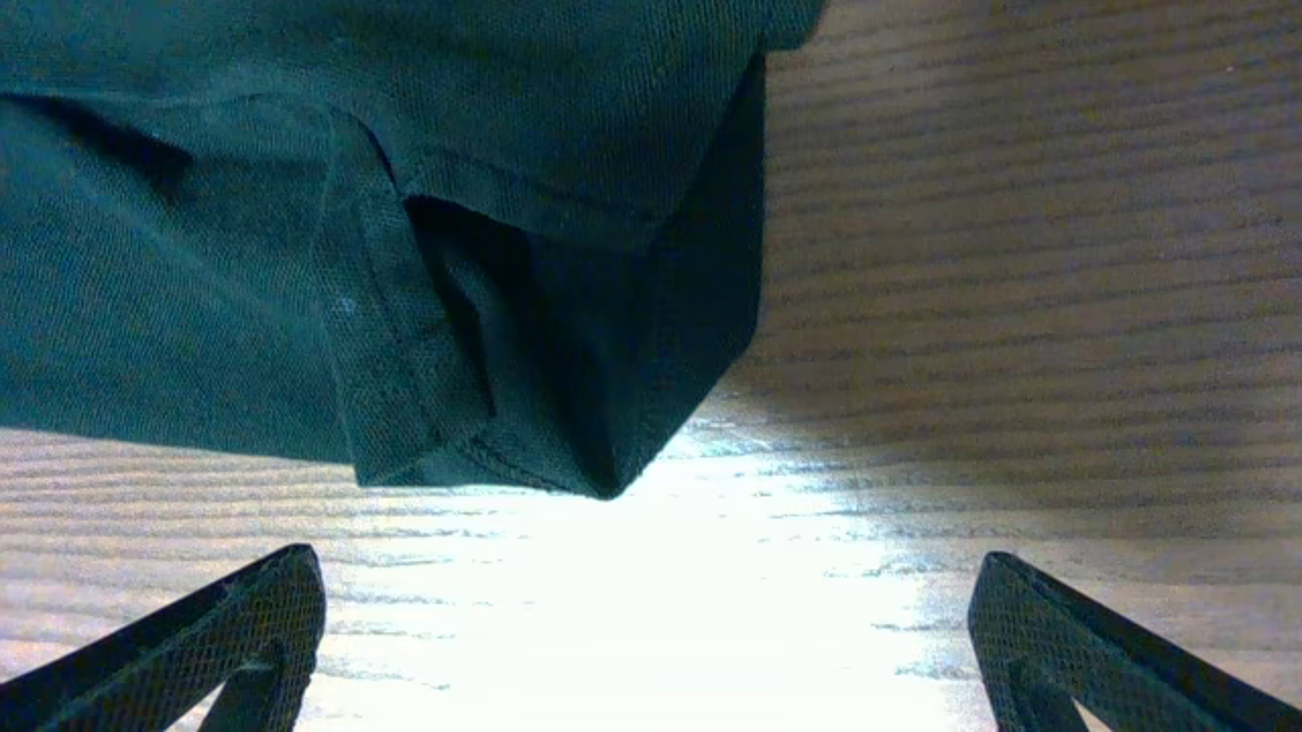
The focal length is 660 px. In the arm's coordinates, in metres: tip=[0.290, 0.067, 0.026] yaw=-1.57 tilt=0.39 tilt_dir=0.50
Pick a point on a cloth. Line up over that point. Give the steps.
Cloth: pixel (381, 214)
Spot straight below the gripper: (682, 517)
Error right in the picture ≈ -0.056 m
Error up in the picture ≈ 0.060 m
Picture right, in the arm's axes = (cos(yaw), sin(yaw)) = (cos(-1.57), sin(-1.57)) = (0.001, -1.000)
Picture up, in the arm's axes = (-sin(yaw), cos(yaw)) = (1.000, 0.001)
Move = error right × picture right + error up × picture up = -0.056 × (0.001, -1.000) + 0.060 × (1.000, 0.001) = (0.060, 0.056) m
New position = tip + move = (0.290, 0.067) + (0.060, 0.056) = (0.350, 0.123) m
Distance to move = √(0.060² + 0.056²) = 0.082 m
Lined up before the move (within 0.02 m)? 0.082 ≥ 0.02, so no
